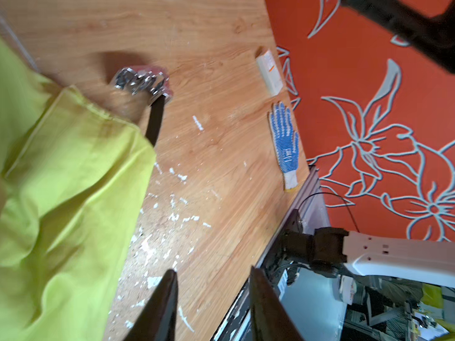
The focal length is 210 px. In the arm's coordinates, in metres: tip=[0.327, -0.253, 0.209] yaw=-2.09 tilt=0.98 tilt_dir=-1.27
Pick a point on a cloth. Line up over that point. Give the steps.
Cloth: pixel (52, 239)
Spot straight below the gripper: (115, 245)
Error right in the picture ≈ -0.044 m
Error up in the picture ≈ 0.010 m
Picture right, in the arm's axes = (cos(yaw), sin(yaw)) = (cos(-2.09), sin(-2.09)) = (-0.496, -0.868)
Picture up, in the arm's axes = (-sin(yaw), cos(yaw)) = (0.868, -0.496)
Move = error right × picture right + error up × picture up = -0.044 × (-0.496, -0.868) + 0.010 × (0.868, -0.496) = (0.031, 0.033) m
Goal = tip + move = (0.327, -0.253) + (0.031, 0.033) = (0.358, -0.220) m
Length of the move = √(0.031² + 0.033²) = 0.045 m
Already lined up (within 0.02 m)? 0.045 ≥ 0.02, so no
